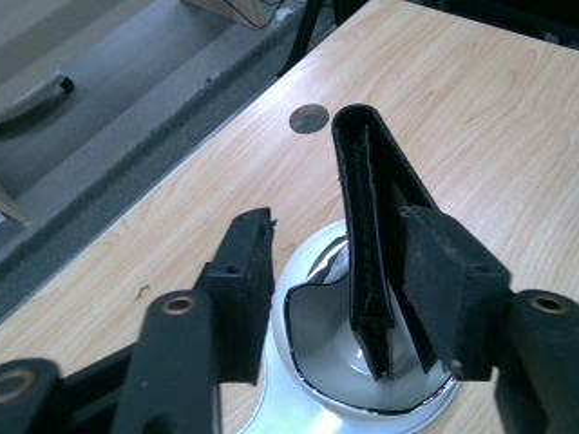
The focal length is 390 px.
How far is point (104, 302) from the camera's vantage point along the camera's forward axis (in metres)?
0.41

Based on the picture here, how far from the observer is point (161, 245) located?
1.397 ft

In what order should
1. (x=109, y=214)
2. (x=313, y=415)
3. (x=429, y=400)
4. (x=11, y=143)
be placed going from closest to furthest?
1. (x=429, y=400)
2. (x=313, y=415)
3. (x=109, y=214)
4. (x=11, y=143)

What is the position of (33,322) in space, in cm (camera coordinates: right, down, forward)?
(-26.5, 11.0, 41.1)

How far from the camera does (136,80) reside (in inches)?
62.41

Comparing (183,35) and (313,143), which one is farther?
(183,35)

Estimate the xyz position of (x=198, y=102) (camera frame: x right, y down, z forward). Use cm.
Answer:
(-33.4, -42.1, 144.7)

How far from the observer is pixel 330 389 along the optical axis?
245 millimetres

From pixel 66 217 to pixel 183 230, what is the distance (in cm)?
106.5

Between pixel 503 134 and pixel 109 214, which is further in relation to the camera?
pixel 109 214

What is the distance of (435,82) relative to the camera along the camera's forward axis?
46.0cm

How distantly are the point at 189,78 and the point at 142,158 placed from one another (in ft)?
1.27

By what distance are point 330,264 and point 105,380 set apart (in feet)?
0.60

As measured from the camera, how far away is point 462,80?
1.484 ft

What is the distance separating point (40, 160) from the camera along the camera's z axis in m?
1.47

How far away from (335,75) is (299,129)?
0.10 m

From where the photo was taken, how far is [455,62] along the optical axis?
46.9cm
